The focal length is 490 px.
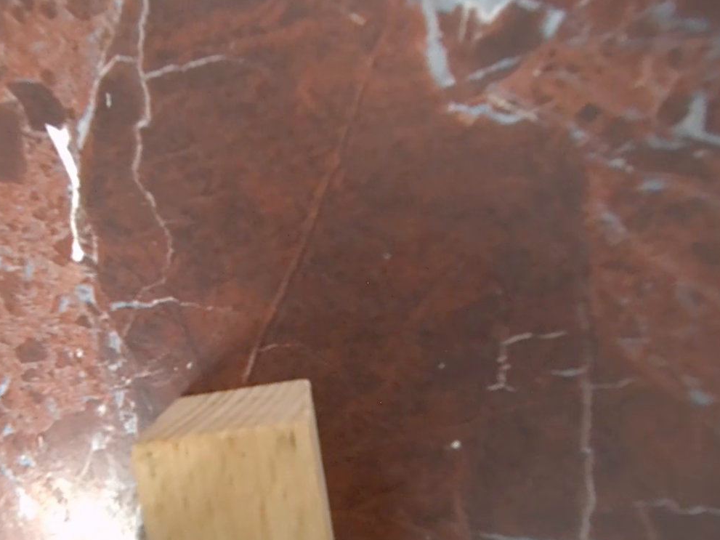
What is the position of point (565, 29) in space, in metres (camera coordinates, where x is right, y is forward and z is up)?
(0.035, 0.107, 0.040)

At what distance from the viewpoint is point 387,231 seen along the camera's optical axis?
103 millimetres

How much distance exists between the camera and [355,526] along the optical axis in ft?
0.34

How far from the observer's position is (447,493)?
0.10m

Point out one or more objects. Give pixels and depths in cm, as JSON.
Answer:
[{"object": "loose tan block", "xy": [240, 513], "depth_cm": 7.1}]

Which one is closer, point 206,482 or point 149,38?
point 206,482

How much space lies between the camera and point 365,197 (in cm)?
10.3

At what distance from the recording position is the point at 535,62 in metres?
0.11

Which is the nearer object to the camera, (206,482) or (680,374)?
(206,482)

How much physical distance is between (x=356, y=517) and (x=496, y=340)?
45 mm

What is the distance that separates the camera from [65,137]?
0.10 metres

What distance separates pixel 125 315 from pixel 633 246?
0.331 ft

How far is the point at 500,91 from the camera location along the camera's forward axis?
10.6 centimetres

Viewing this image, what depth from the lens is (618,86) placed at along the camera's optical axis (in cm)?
10.8

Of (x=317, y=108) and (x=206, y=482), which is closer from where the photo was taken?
(x=206, y=482)

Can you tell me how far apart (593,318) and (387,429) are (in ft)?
0.14

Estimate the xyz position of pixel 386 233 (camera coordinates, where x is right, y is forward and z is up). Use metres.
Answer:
(0.004, 0.103, 0.006)

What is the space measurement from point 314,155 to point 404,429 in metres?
0.06
